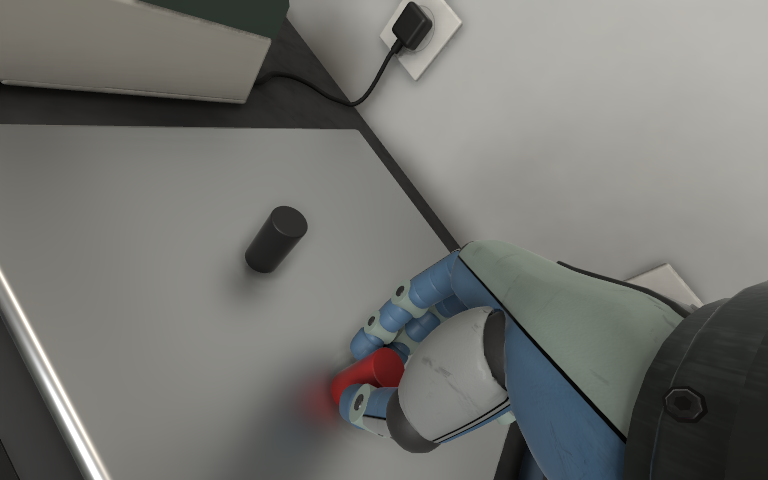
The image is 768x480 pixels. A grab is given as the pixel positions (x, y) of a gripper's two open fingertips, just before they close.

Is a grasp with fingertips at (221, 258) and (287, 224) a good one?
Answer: Yes

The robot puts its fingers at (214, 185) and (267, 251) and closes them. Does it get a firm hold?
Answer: No

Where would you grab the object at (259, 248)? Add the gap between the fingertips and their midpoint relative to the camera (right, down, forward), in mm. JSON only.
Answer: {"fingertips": [[236, 219], [294, 284]], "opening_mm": 45, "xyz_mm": [-61, 6, 162]}

